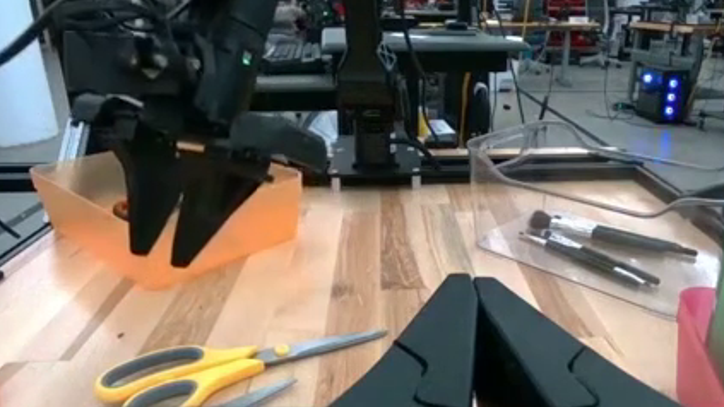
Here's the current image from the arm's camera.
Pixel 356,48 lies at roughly 68.5 centimetres from the camera.
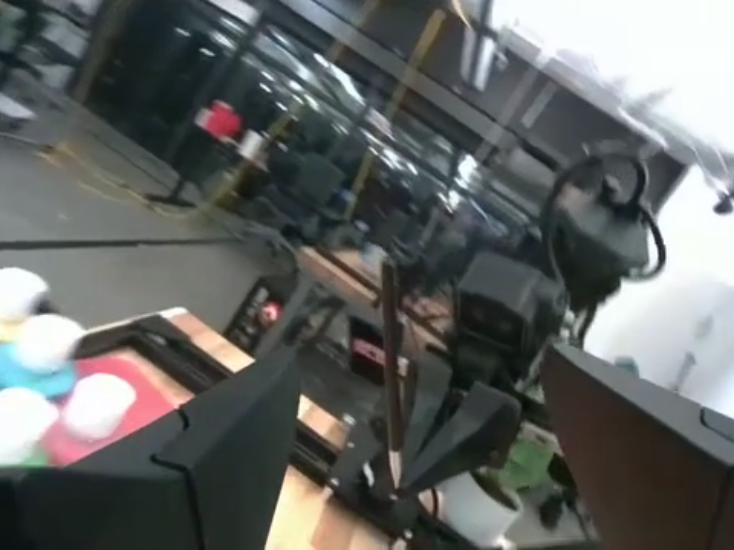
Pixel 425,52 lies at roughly 412.0 centimetres from the camera.
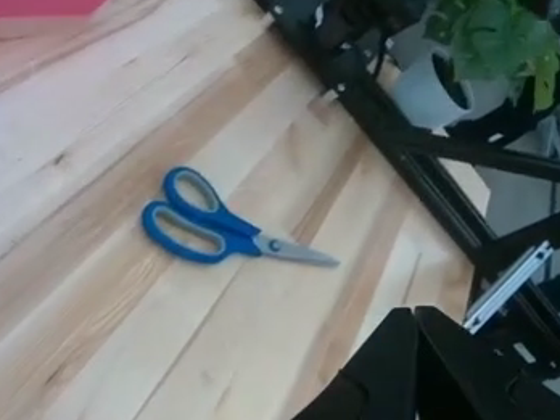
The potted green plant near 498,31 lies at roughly 56.3 centimetres from the camera.
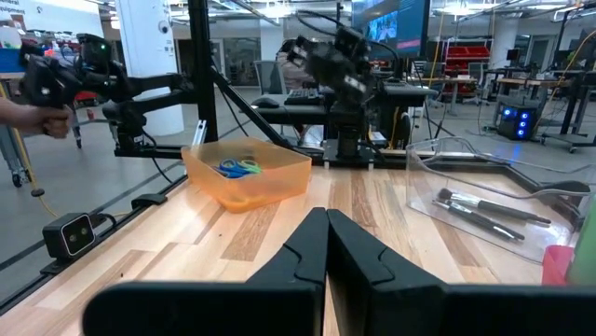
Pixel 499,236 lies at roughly 45.0 centimetres from the camera.
